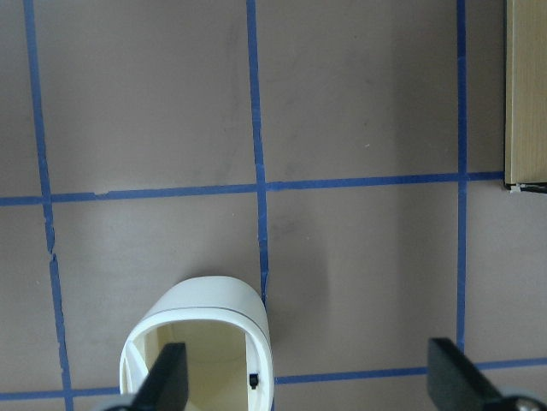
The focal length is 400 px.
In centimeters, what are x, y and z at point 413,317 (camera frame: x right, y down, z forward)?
(16.1, 13.6, 47.2)

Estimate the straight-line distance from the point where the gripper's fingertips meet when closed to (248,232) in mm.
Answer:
298

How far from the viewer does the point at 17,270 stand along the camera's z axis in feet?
1.480

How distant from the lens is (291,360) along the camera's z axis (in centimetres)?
47.3

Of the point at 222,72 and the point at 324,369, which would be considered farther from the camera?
the point at 324,369

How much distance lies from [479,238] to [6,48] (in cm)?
56.8

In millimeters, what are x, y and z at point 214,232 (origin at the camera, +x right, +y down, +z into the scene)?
(-73, 34, 452)

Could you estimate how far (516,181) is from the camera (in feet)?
1.447

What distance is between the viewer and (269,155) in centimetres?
44.3

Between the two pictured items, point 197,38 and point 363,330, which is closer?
point 197,38

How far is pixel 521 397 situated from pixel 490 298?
1.369 feet

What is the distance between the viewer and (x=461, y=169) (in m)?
0.452

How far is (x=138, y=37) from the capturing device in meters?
0.424

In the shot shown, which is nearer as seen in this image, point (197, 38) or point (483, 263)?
point (197, 38)

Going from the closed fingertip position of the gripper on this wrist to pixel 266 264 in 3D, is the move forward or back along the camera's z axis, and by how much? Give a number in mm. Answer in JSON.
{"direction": "forward", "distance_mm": 299}

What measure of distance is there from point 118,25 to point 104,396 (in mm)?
427

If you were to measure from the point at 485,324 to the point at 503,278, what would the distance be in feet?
0.194

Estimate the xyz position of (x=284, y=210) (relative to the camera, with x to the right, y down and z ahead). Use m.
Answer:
(0.006, 0.008, 0.451)

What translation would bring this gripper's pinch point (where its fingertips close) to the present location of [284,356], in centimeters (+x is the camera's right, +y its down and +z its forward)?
(-0.4, 12.3, 31.2)

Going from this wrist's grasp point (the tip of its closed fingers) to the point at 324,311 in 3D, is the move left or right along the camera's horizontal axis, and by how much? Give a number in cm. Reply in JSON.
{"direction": "right", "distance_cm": 4.3}

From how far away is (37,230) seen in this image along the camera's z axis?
1.463 feet

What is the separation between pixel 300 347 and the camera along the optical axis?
471 millimetres

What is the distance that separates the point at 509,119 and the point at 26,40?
533 millimetres

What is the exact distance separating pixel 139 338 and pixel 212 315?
2.49 inches

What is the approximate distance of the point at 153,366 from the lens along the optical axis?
0.126m
